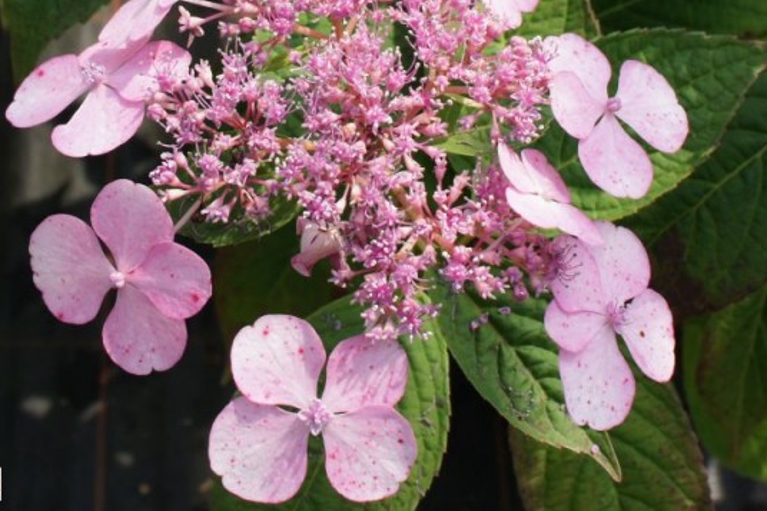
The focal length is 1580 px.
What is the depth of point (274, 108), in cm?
23.1
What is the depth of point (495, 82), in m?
0.236
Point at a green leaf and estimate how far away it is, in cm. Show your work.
Pixel: (699, 93)
Edges: (573, 199), (736, 39)
Size in the image = √((736 - 573)² + (199 - 39)²) = 228 px
Physical size ≈ 3.8 cm
Distance from the camera = focal length · physical size / size in the image = 1580 · 3.8 / 228 = 26.3 cm
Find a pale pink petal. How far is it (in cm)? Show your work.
Pixel: (69, 268)
Edges: (55, 215), (85, 322)
Size in the image = √((85 - 55)² + (322 - 215)²) = 111 px
Physical size ≈ 1.6 cm
Distance from the camera = focal length · physical size / size in the image = 1580 · 1.6 / 111 = 22.8 cm
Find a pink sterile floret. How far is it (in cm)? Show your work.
Pixel: (598, 322)
Edges: (604, 222), (608, 427)
Size in the image = √((608 - 604)² + (427 - 222)²) = 205 px
Physical size ≈ 3.0 cm
Distance from the camera = focal length · physical size / size in the image = 1580 · 3.0 / 205 = 23.1 cm
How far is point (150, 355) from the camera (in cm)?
23.3
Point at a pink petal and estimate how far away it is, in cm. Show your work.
Pixel: (259, 451)
Edges: (222, 411), (295, 493)
Size in the image = √((295 - 222)² + (493 - 411)²) = 110 px
Physical size ≈ 1.6 cm
Distance from the camera = focal length · physical size / size in the image = 1580 · 1.6 / 110 = 23.0 cm
